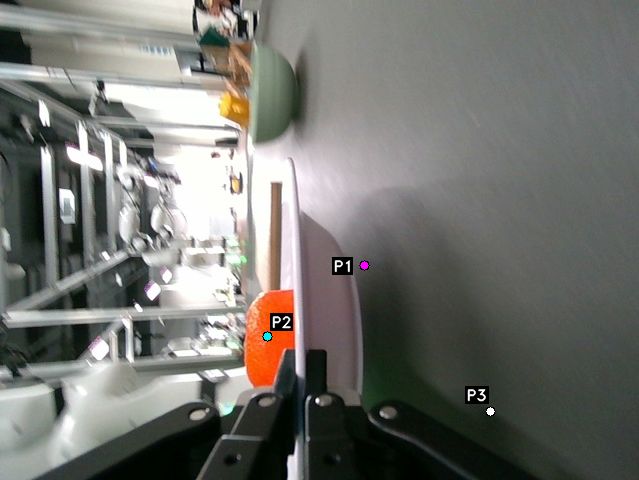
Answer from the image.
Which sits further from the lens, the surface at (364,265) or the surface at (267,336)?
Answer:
The surface at (364,265)
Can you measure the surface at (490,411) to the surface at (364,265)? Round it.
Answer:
13 centimeters
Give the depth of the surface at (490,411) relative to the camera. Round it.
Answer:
13 centimeters
